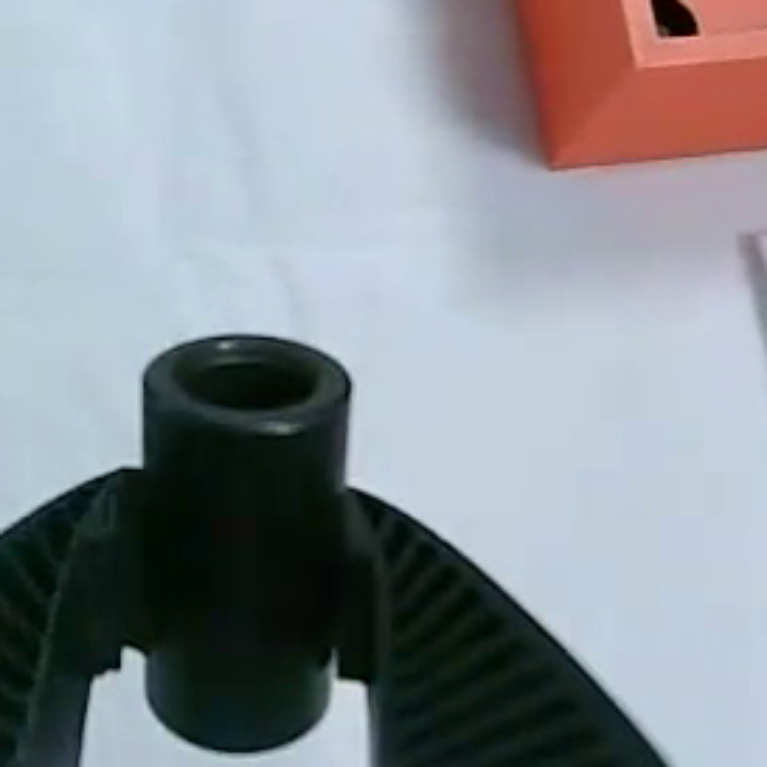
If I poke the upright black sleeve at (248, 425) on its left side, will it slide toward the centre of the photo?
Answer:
yes
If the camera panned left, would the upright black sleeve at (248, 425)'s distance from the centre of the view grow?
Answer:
no
